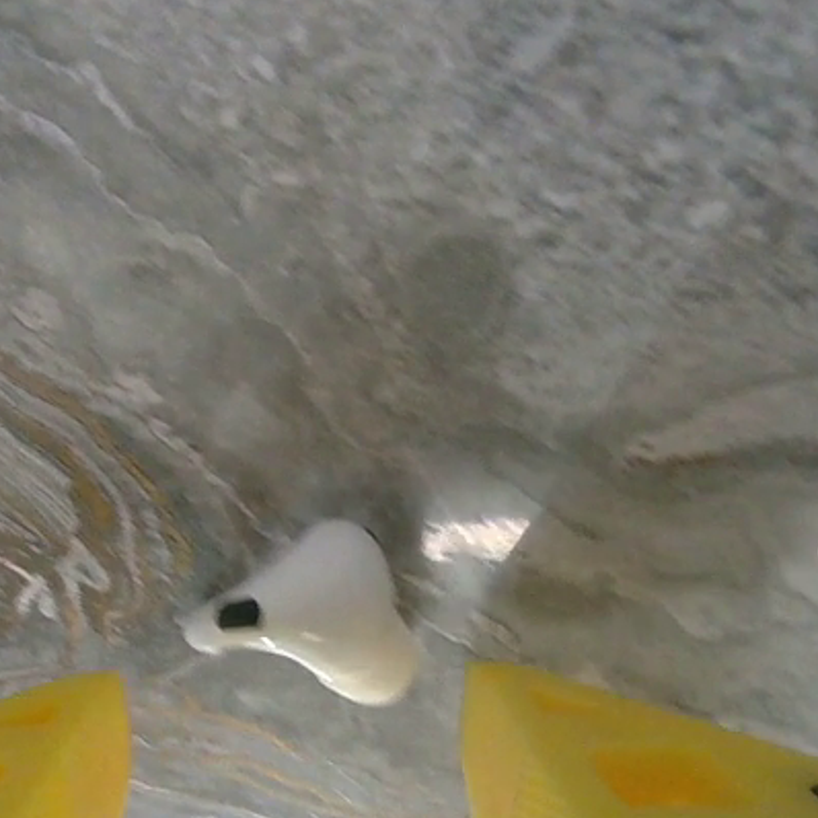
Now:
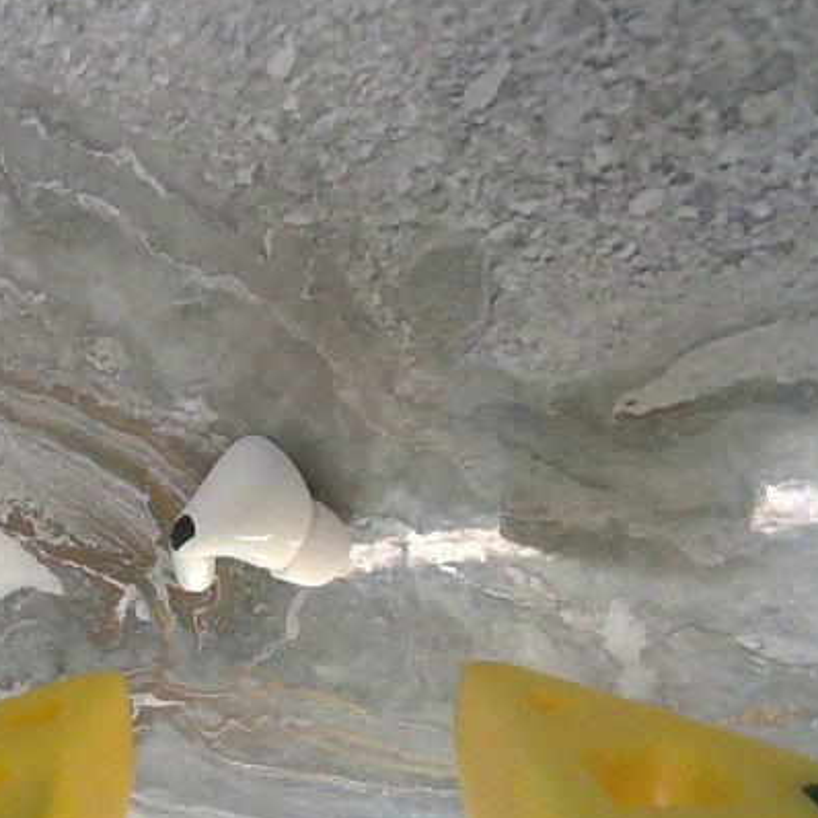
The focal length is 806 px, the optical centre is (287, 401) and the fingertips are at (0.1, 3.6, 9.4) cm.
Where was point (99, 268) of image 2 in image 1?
[40, 206]
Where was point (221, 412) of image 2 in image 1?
[165, 394]
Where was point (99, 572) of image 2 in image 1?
[2, 557]
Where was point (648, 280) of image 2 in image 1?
[693, 307]
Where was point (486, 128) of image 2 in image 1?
[530, 97]
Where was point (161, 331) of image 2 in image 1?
[105, 291]
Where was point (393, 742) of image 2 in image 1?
[313, 782]
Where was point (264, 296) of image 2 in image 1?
[233, 266]
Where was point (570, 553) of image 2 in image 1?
[546, 606]
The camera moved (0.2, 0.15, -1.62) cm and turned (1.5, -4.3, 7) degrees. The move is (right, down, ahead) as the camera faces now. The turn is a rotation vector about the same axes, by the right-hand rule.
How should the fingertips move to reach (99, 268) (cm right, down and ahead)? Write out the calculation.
In image 1: (40, 206)
Lens distortion: small, but the point shifts too little to triangulate reliably
Depth ≈ 11.0 cm
Right of the camera = (x - centre x) × depth / focal length = (99 - 287) × 11.0 / 806 = -2.6 cm
Down from the camera = (y - centre y) × depth / focal length = (268 - 401) × 11.0 / 806 = -1.8 cm
From the fingertips = (right, down, depth) - fingertips = (-2.6, -1.8, 11.0) - (0.1, 3.6, 9.4) = (-2.7, -5.4, 1.6) cm
Between the fingers? no
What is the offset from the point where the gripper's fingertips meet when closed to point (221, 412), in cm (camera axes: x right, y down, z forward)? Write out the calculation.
In image 1: (165, 394)
Lens distortion: small
Corrected for the turn = (165, 394) rotated by (-1.5, 4.3, -7) degrees = (227, 426)
Parallax in y = 426 - 412 = 14 px
Pixels from centre = 426 - 401 = 25 px
Depth = (focal length × move down - pixels from centre × move ahead) / parallax = (806 × 0.15 - 25 × (-1.62)) / 14 = (120.9 - (-40.5)) / 14 = 161.4 / 14 = 11.5 cm
Right of the camera = (x - centre x) × depth / focal length = (221 - 287) × 11.5 / 806 = -0.9 cm
Down from the camera = (y - centre y) × depth / focal length = (412 - 401) × 11.5 / 806 = 0.2 cm
From the fingertips = (right, down, depth) - fingertips = (-0.9, 0.2, 11.5) - (0.1, 3.6, 9.4) = (-1.0, -3.4, 2.1) cm
Between the fingers? no
